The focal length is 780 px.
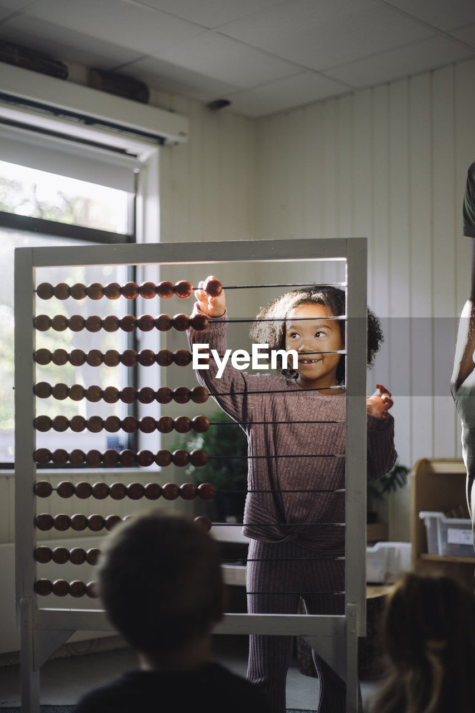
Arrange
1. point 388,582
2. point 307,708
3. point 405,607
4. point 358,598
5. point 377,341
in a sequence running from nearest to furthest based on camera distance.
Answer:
1. point 405,607
2. point 358,598
3. point 377,341
4. point 307,708
5. point 388,582

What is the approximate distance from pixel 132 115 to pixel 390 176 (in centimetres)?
121

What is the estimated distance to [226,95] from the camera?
3826 mm

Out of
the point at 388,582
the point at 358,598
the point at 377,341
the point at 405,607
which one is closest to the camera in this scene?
the point at 405,607

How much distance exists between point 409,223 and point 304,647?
1888 mm

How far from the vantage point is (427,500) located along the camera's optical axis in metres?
3.18

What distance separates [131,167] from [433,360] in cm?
169

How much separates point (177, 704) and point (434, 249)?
281 cm

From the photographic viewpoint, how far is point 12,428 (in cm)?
333

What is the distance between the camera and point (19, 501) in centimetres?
182

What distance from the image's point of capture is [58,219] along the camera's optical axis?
3.54 metres

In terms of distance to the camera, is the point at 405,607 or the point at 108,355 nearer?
the point at 405,607

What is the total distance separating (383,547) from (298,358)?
1.69 meters

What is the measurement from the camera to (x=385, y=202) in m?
3.63

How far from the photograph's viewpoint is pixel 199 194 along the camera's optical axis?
3.91m

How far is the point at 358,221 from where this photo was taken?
3.74m

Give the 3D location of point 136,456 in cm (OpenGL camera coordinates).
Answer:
(-25, -24, -191)

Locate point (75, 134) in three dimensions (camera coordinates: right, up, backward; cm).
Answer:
(-73, 100, -355)

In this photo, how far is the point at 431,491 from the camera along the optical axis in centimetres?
320

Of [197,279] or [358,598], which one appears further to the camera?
[197,279]

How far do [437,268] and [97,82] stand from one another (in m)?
1.73

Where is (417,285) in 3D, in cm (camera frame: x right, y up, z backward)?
(81, 32, -351)

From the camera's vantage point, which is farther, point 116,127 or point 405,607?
point 116,127
